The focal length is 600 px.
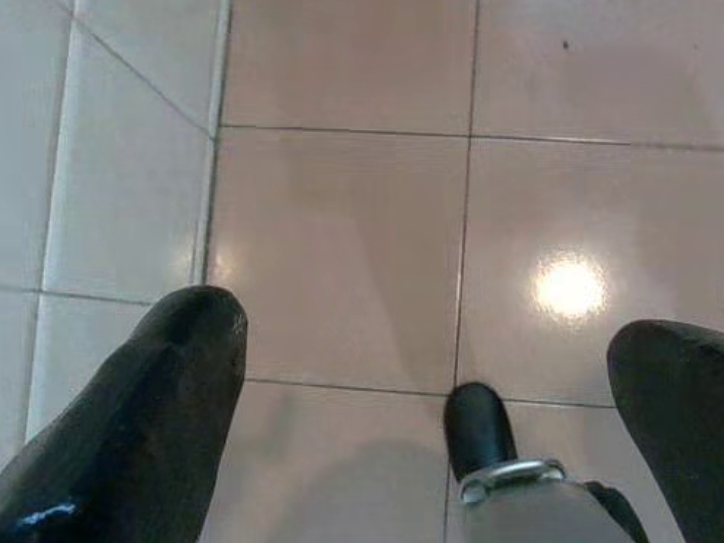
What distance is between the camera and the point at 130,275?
53.3 centimetres

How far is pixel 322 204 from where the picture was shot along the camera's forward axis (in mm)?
673

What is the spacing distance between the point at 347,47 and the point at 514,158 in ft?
0.745

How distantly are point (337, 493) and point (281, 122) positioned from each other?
41.8 cm

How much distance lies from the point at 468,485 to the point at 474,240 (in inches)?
14.31

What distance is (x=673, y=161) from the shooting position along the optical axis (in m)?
0.628

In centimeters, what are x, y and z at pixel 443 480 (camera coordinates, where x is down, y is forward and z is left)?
(22.6, 63.2, -8.8)

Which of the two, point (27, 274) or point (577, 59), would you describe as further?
point (577, 59)

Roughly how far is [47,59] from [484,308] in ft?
1.469

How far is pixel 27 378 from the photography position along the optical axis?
0.416 metres

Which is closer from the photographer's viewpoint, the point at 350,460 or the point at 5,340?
the point at 5,340

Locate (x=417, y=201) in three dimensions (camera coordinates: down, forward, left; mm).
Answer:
(-77, 659, -62)

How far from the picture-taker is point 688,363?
80 mm

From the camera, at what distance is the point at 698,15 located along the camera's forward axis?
639mm

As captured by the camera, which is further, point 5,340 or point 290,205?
point 290,205

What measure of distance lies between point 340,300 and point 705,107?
0.452 m

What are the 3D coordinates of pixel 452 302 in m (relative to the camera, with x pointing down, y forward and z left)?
(0.034, 0.644, -0.099)

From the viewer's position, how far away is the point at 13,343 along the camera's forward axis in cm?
40.2

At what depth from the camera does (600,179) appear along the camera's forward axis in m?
0.636

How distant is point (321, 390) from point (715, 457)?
0.598 metres

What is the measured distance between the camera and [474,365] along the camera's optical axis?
2.082 feet
